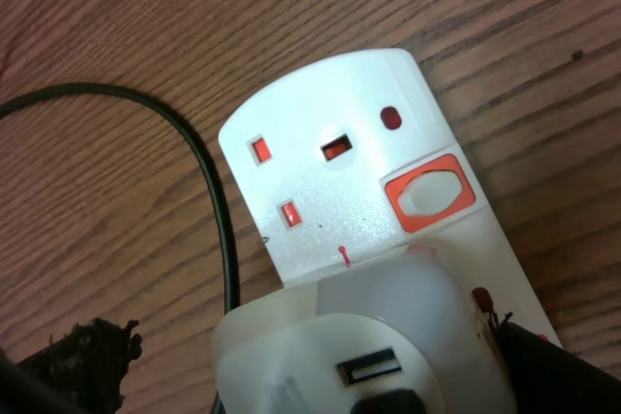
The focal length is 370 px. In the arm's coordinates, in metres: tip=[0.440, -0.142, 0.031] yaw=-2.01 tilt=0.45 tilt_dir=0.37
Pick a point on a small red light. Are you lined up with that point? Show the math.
Small red light: pixel (389, 114)
Spot straight below the gripper: (309, 342)
Error right in the picture ≈ 0.014 m
Error up in the picture ≈ 0.059 m
Picture right, in the arm's axes = (cos(yaw), sin(yaw)) = (cos(-2.01), sin(-2.01)) = (-0.425, -0.905)
Picture up, in the arm's axes = (-sin(yaw), cos(yaw)) = (0.905, -0.425)
Move = error right × picture right + error up × picture up = 0.014 × (-0.425, -0.905) + 0.059 × (0.905, -0.425) = (0.047, -0.038) m
Goal = tip + move = (0.440, -0.142) + (0.047, -0.038) = (0.487, -0.180) m
Length of the move = √(0.047² + (-0.038)²) = 0.060 m
Lined up (within 0.02 m)? 0.060 ≥ 0.02, so no
